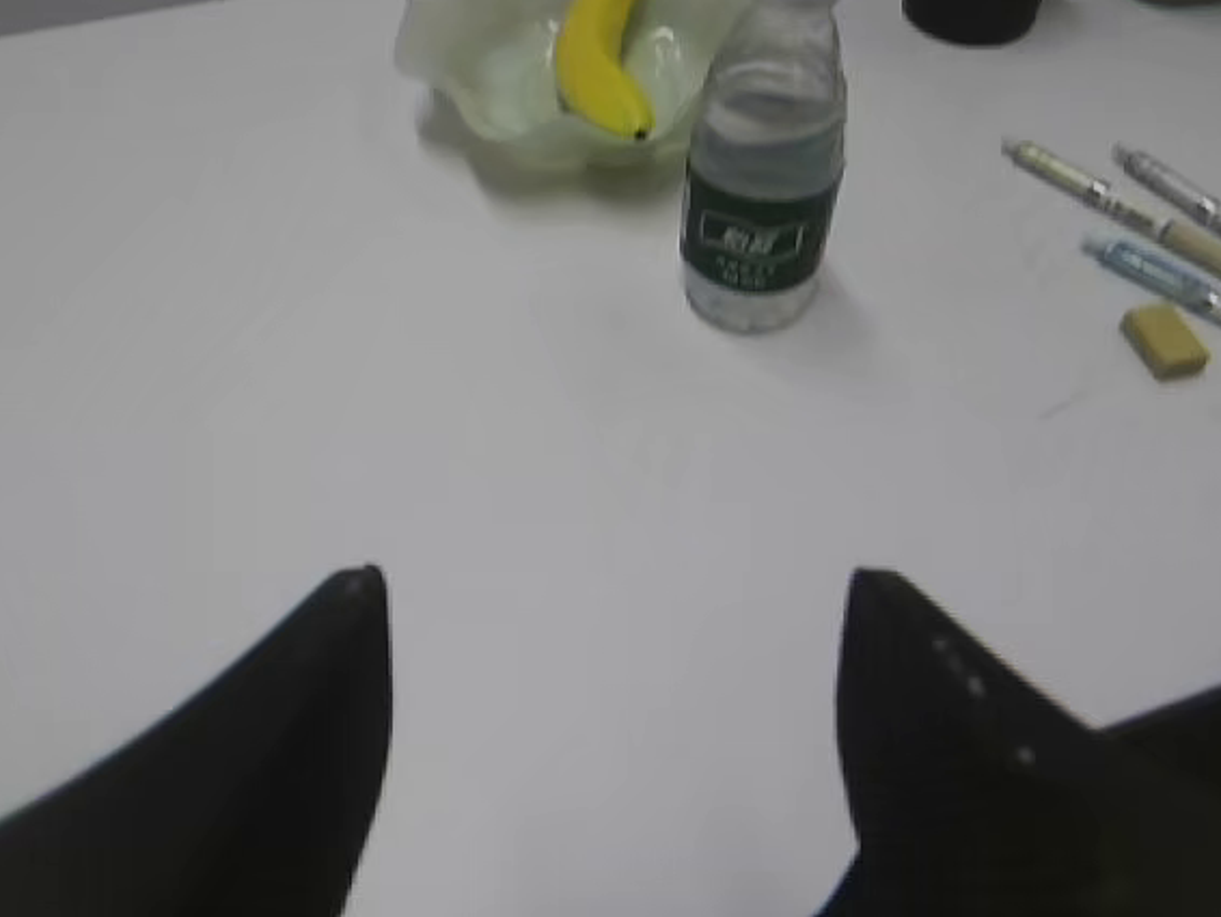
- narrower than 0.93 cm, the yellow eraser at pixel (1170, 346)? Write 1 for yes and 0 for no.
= 0
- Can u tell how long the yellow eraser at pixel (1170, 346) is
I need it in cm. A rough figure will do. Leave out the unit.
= 4
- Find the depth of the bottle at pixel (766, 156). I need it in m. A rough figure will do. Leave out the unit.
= 0.41
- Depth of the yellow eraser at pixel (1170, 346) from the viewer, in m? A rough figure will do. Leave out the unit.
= 0.46
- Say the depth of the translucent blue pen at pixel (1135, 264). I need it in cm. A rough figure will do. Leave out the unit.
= 50
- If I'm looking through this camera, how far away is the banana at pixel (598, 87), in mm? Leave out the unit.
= 526
